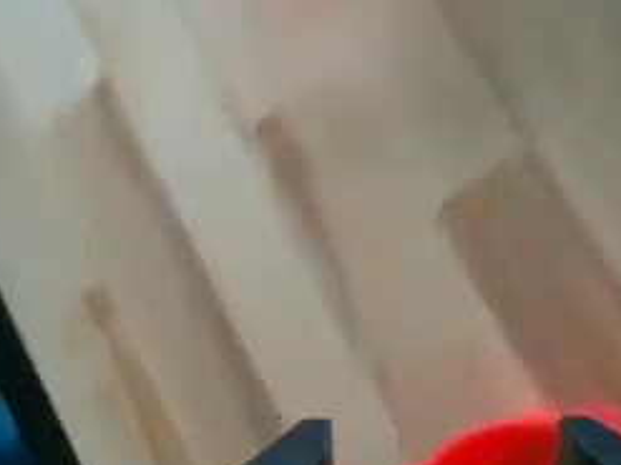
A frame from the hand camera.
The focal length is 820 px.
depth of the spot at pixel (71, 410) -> Roughly 34.3 cm from the viewpoint.
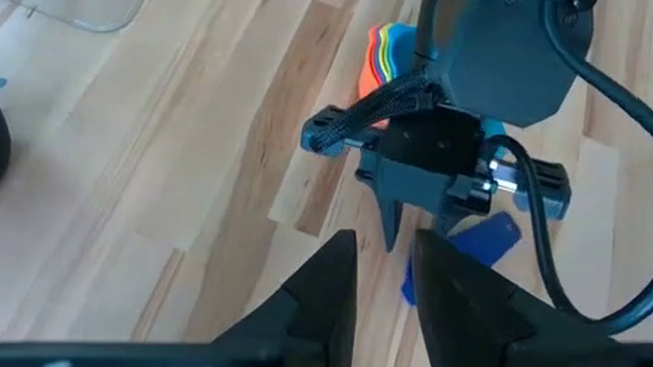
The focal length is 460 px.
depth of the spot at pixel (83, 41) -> Roughly 39.8 cm from the viewpoint.
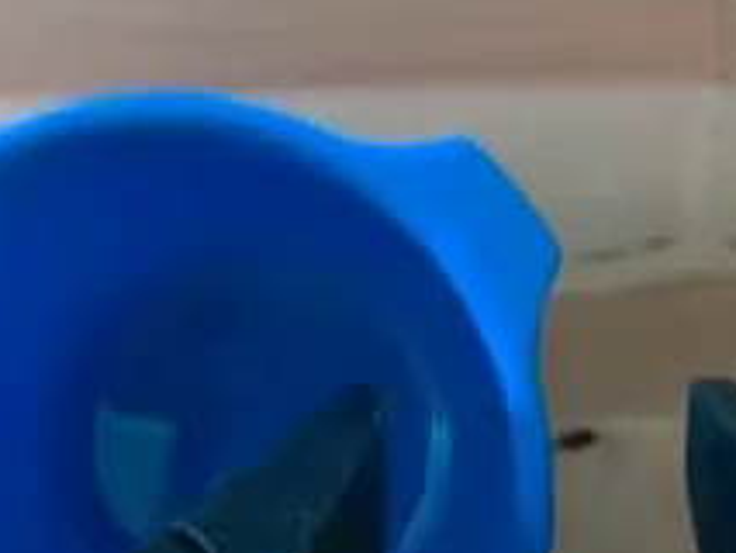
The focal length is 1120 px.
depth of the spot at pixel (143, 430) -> Roughly 15.2 cm from the viewpoint.
